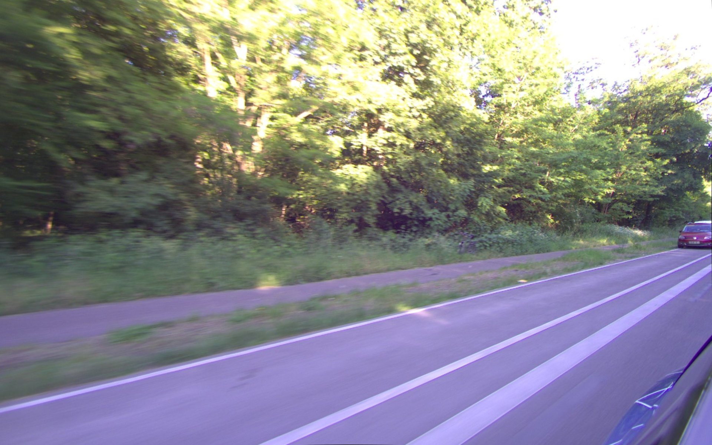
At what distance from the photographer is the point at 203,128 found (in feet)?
33.1

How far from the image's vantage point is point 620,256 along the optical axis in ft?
54.1

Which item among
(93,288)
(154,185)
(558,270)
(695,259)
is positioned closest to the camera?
(93,288)

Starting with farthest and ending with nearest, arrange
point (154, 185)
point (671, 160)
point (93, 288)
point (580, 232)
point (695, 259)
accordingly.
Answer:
point (671, 160)
point (580, 232)
point (695, 259)
point (154, 185)
point (93, 288)

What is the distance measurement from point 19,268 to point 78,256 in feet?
3.06

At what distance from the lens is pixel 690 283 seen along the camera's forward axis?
8.99 meters

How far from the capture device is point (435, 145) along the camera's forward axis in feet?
53.0

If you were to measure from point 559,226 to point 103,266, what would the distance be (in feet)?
97.6

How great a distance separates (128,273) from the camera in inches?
298

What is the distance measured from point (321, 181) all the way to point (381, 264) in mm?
4826

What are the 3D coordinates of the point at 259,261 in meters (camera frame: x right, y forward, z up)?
(-2.38, 9.57, -1.09)

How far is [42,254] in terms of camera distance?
7.50 m

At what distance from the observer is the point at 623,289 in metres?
8.20

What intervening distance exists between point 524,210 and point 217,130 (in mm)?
22130

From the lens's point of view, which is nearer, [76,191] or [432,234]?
[76,191]

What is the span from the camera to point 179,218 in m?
10.8

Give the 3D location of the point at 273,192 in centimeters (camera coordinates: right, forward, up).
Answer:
(-262, 1233, 84)

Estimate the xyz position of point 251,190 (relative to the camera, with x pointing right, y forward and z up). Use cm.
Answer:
(-340, 1257, 91)

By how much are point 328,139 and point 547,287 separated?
8097 mm

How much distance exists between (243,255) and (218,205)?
214 centimetres

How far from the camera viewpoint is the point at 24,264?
7121 mm

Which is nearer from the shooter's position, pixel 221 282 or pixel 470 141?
pixel 221 282

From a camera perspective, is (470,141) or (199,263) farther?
(470,141)
